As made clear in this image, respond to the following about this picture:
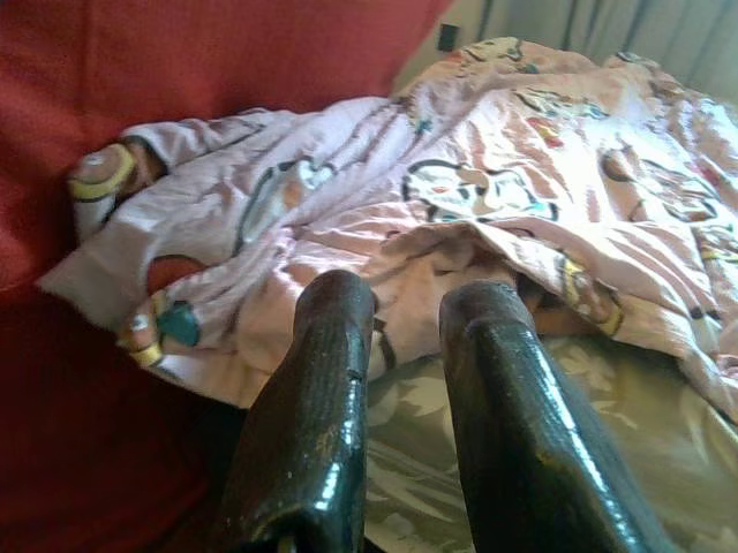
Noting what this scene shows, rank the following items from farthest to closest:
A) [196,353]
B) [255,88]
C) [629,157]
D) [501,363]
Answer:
[629,157], [255,88], [196,353], [501,363]

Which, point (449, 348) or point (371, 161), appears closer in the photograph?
point (449, 348)

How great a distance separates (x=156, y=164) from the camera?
1.406 ft

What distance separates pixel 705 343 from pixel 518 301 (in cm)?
42.5

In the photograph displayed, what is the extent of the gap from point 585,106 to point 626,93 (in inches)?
6.00

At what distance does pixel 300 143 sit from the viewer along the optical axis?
0.517m

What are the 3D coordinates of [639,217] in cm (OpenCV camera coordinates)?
(36.2, -8.0, 61.8)

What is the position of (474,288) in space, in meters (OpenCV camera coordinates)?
(0.021, 0.002, 0.092)

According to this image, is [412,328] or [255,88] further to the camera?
[255,88]

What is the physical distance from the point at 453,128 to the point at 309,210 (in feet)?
1.180

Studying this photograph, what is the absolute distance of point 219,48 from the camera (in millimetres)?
444

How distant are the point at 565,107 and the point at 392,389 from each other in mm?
825

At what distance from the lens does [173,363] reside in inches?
15.53

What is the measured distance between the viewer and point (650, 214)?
0.616m

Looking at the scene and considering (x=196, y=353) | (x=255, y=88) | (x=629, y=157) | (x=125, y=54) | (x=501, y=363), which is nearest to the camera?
(x=501, y=363)

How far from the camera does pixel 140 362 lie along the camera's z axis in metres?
0.380

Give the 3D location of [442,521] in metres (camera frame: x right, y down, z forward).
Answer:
(0.069, 0.232, 0.439)

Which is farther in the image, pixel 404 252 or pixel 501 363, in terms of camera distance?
pixel 404 252

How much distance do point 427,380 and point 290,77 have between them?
1.308ft

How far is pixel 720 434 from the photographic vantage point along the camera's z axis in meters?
0.363

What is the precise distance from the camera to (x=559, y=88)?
1.066 metres

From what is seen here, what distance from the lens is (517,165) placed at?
694mm

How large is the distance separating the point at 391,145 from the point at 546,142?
1.080ft
